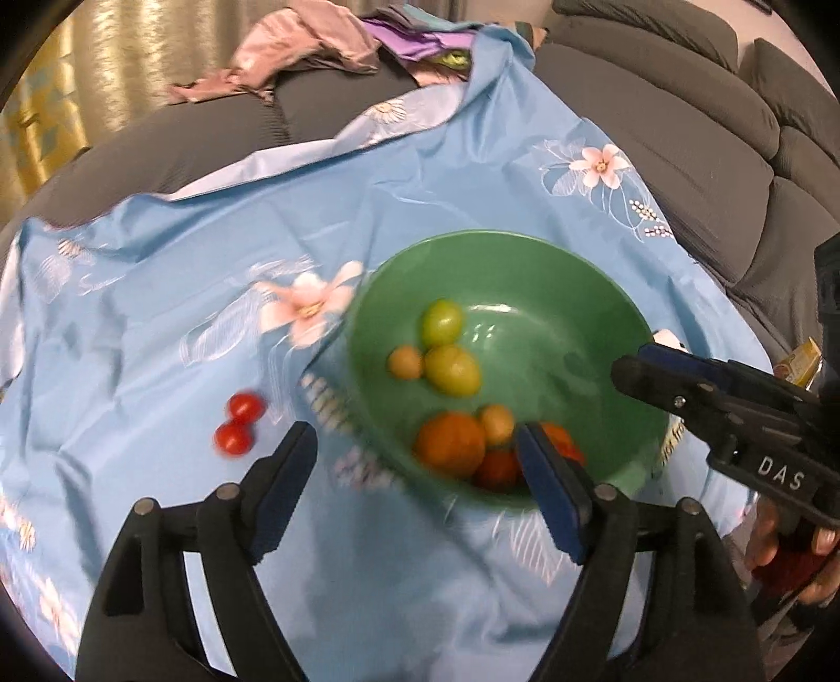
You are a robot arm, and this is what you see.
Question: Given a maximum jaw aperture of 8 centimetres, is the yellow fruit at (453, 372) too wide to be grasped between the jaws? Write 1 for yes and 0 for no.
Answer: 0

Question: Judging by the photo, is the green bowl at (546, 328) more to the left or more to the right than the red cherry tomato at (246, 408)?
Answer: right

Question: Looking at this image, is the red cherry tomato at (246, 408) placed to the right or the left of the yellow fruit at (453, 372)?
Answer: left

